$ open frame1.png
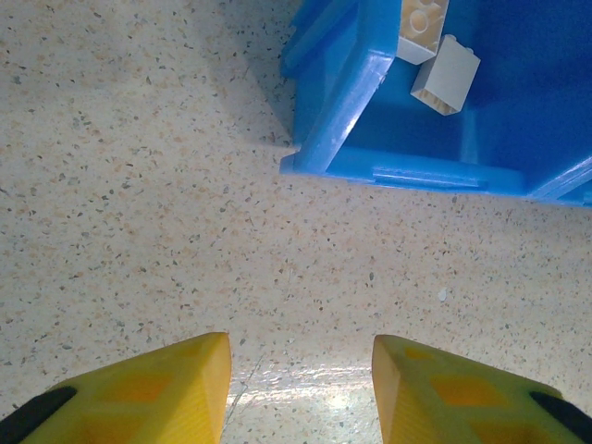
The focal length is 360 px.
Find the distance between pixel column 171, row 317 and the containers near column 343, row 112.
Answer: 15.0 cm
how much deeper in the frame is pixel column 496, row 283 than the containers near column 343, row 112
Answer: 15.0 cm
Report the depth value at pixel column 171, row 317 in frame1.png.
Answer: 20.6 cm
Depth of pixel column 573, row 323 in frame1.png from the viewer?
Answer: 31.4 cm
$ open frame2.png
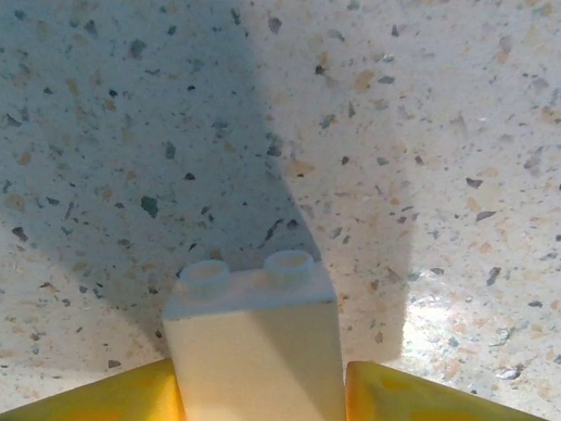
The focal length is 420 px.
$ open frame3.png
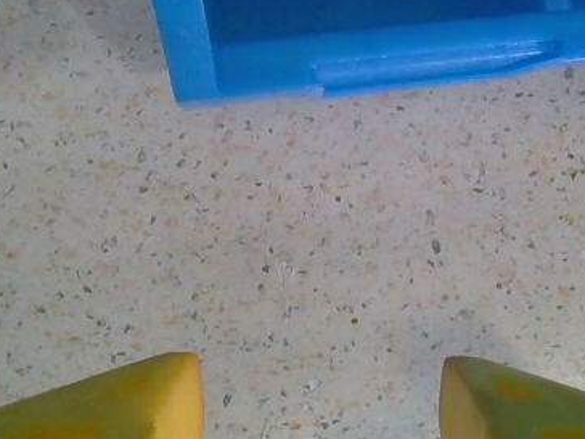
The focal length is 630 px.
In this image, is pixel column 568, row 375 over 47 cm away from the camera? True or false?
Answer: false
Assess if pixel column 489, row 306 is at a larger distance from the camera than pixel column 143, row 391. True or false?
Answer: true
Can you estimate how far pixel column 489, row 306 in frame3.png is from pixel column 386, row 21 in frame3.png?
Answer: 11.4 cm
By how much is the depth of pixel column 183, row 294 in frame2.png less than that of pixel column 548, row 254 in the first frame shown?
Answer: 21.7 cm
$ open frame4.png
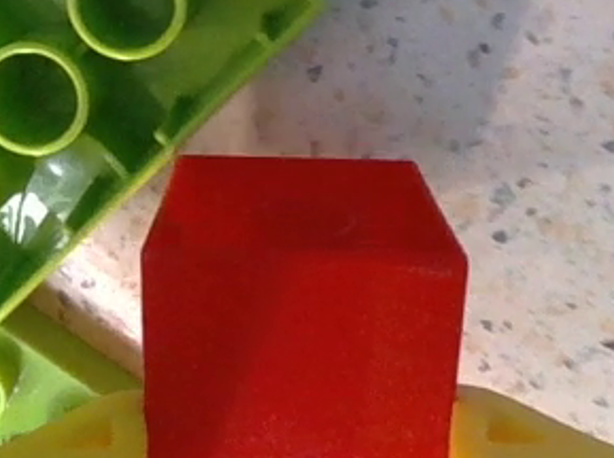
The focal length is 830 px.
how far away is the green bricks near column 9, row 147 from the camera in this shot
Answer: 9.4 cm
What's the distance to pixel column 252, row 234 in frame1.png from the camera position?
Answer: 21.7 cm
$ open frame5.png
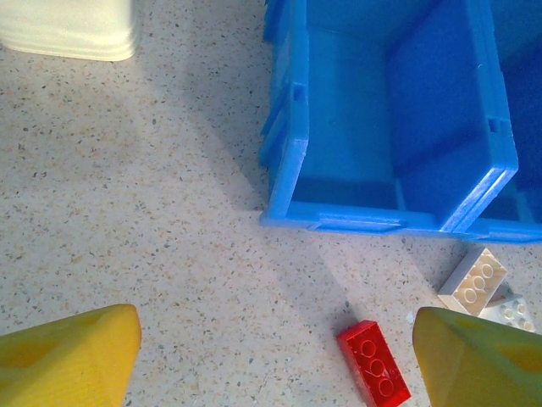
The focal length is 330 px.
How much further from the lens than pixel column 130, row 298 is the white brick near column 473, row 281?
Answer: 5.1 cm
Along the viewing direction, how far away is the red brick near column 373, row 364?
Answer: 26.3 cm
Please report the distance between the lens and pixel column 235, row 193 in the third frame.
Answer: 22.7 cm
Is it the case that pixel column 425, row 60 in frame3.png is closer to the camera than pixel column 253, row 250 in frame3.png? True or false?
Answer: true
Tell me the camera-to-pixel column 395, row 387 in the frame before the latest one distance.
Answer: 8.7 cm
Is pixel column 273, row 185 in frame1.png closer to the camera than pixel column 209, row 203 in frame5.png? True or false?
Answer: true
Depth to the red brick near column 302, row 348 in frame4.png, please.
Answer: 8.5 cm
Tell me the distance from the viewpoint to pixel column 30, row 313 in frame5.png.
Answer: 23.2 cm
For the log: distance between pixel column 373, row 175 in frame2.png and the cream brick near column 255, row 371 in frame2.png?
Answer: 4.4 cm
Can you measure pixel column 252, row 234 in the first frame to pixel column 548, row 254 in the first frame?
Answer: 25.1 cm
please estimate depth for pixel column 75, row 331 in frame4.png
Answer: 12.7 cm
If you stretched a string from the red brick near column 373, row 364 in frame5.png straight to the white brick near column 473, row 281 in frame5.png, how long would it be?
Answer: 12.5 cm
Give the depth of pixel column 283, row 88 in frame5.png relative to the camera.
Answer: 21.3 cm
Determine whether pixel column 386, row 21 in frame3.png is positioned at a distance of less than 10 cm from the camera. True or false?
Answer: false
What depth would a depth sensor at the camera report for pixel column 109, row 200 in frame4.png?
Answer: 9.7 cm
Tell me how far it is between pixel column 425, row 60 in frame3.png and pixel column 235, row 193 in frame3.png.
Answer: 8.6 cm
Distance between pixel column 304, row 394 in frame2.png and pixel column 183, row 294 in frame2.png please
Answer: 3.0 cm
